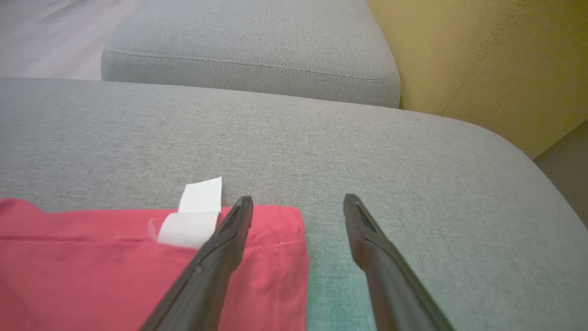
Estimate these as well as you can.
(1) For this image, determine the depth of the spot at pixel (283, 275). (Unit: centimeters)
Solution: about 12.2cm
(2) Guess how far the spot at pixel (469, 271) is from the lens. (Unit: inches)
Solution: about 5.9in
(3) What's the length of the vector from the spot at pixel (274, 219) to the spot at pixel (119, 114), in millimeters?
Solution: about 180mm
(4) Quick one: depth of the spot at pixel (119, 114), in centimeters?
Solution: about 20.1cm
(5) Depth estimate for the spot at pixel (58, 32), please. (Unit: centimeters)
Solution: about 103.6cm
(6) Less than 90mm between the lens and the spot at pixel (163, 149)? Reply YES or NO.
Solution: NO
